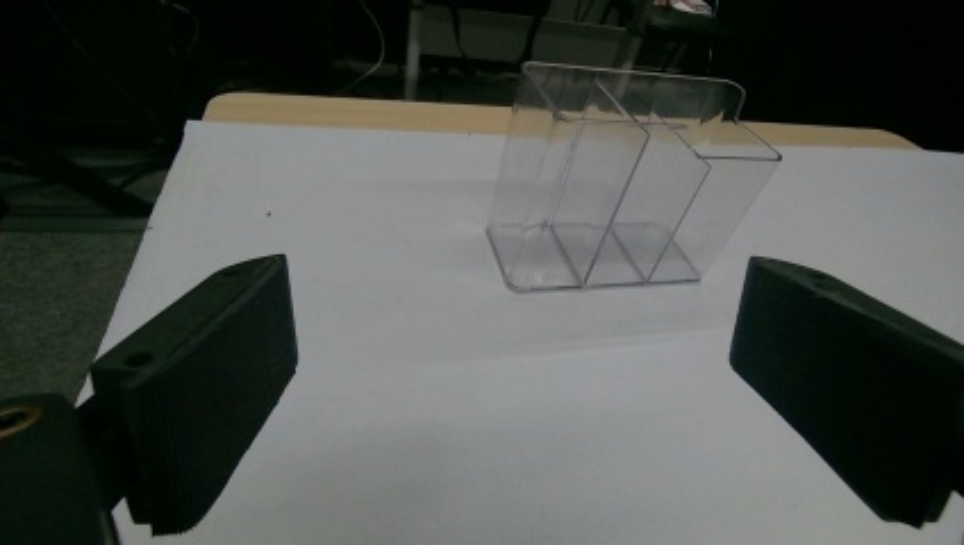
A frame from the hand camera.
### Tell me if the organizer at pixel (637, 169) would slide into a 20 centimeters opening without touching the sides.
Yes.

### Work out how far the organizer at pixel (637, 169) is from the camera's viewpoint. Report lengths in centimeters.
22.7

